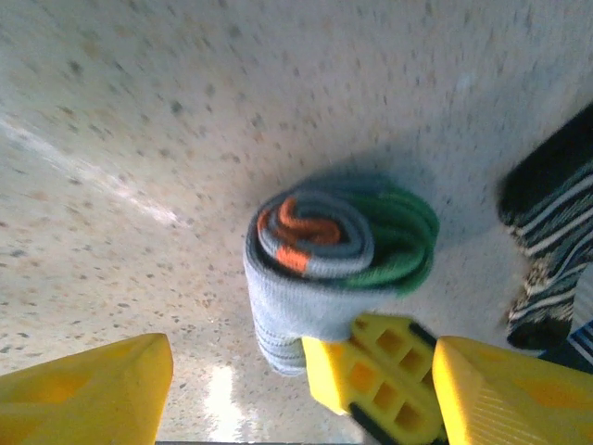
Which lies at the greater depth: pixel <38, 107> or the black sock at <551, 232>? the black sock at <551, 232>
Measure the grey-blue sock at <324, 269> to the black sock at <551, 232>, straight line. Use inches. roughly 9.1 inches
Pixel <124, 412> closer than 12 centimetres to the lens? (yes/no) yes
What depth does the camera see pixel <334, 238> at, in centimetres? roughly 13.1 centimetres
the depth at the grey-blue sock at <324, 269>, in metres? roughly 0.123 metres
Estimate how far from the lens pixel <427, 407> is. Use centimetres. roughly 14.3 centimetres
